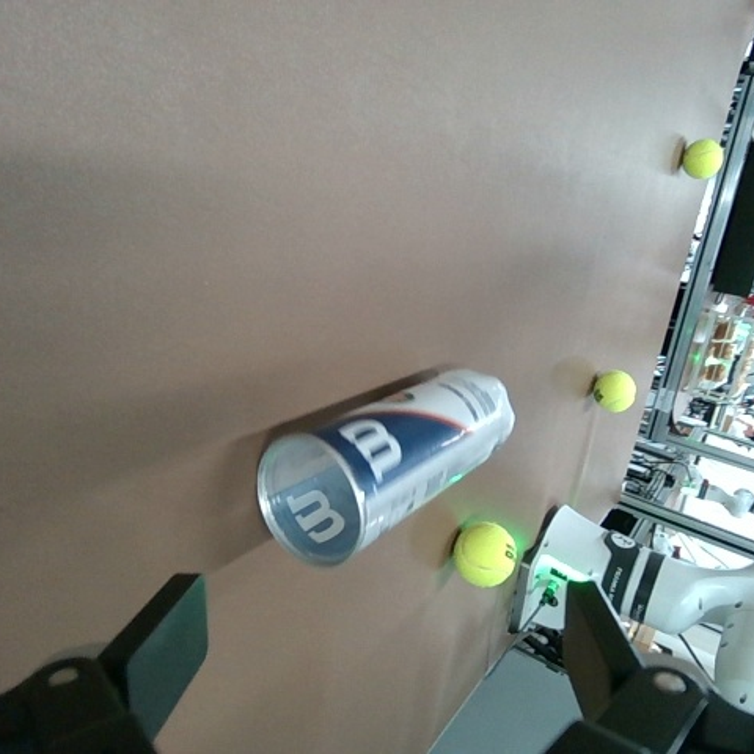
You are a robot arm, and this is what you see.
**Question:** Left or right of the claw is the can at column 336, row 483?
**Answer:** Left.

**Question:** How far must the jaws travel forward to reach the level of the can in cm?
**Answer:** 16.2 cm.

